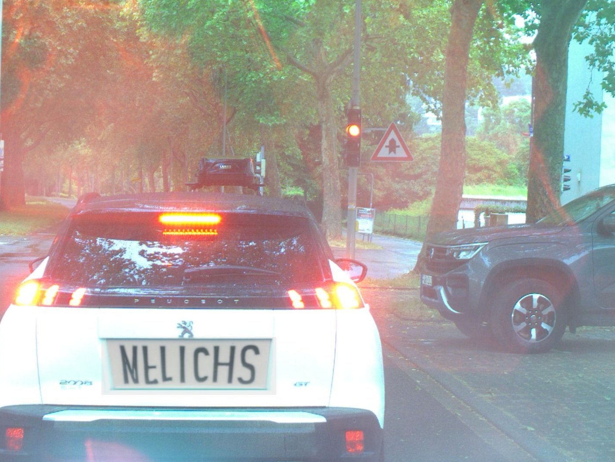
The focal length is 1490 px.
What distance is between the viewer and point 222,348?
6.17 metres

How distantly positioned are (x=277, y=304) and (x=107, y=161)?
918mm

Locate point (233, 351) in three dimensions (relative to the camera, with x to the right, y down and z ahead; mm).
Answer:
(-304, 494, 6165)

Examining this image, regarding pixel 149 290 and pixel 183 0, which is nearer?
pixel 149 290

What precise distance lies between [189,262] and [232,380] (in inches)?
20.3

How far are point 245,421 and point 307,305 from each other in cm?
54

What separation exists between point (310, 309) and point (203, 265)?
1.60 feet

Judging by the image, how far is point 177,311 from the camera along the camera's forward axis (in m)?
6.15

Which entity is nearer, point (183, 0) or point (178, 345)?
point (178, 345)

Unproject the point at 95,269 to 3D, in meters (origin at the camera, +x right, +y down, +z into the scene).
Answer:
(-0.88, 0.16, 6.14)

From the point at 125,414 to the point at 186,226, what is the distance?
3.00 feet

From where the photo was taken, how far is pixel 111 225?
6.29 m

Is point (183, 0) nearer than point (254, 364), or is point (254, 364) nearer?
point (254, 364)

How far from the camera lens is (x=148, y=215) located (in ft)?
20.2

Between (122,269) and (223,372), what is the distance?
24.4 inches

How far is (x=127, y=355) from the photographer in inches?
242

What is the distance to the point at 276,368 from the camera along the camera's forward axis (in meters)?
6.18

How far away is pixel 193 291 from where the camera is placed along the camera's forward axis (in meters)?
6.19

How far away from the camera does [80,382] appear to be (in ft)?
20.2

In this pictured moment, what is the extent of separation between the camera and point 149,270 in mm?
6181

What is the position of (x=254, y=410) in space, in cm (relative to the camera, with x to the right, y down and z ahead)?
(-22, 74, 616)
